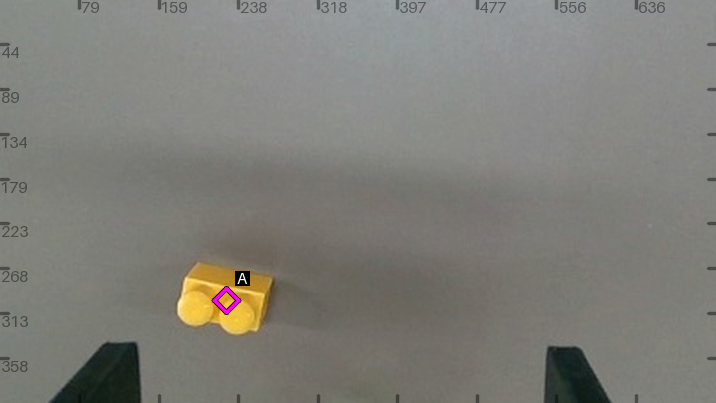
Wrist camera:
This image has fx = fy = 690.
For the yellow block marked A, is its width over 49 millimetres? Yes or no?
Yes
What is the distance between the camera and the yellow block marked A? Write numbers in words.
Five hundred sixteen millimetres
